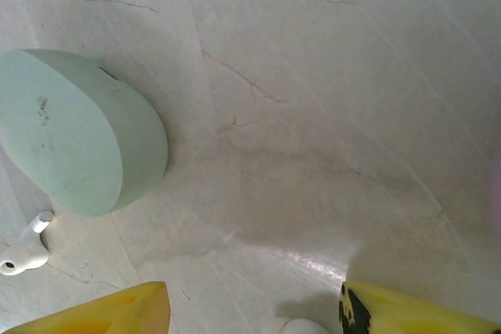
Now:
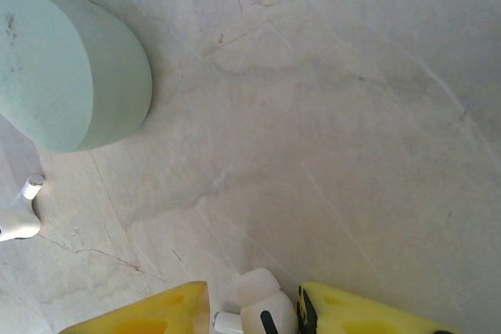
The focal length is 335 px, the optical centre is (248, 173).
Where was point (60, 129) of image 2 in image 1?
[88, 199]
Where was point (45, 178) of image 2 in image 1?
[54, 214]
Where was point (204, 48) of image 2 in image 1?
[218, 126]
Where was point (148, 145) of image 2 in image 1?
[161, 200]
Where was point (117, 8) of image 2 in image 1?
[134, 77]
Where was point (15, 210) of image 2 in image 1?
[25, 244]
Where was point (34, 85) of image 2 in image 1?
[64, 161]
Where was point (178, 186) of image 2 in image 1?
[190, 238]
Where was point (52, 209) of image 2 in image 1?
[61, 242]
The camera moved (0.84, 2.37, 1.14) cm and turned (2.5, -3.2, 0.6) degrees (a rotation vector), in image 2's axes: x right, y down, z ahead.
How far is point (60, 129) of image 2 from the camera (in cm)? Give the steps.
Match in image 1: (88, 199)
Lens distortion: small
With the camera's turn undone = (88, 199) rotated by (-2.5, 3.2, -0.6) degrees = (110, 214)
Shift in y = 214 - 129 = 85 px
Pixels from centre = 214 - 173 = 41 px
Depth = (focal length × move down - pixels from centre × move ahead) / shift = (335 × 2.37 - 41 × 1.14) / 85 = (793.95 - 46.74) / 85 = 747.21 / 85 = 8.8 cm
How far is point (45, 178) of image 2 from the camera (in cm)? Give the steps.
Match in image 1: (54, 214)
Lens distortion: small
With the camera's turn undone = (54, 214) rotated by (-2.5, 3.2, -0.6) degrees = (78, 229)
Shift in y = 229 - 178 = 51 px
Pixels from centre = 229 - 173 = 56 px
Depth = (focal length × move down - pixels from centre × move ahead) / shift = (335 × 2.37 - 56 × 1.14) / 51 = (793.95 - 63.84) / 51 = 730.11 / 51 = 14.3 cm
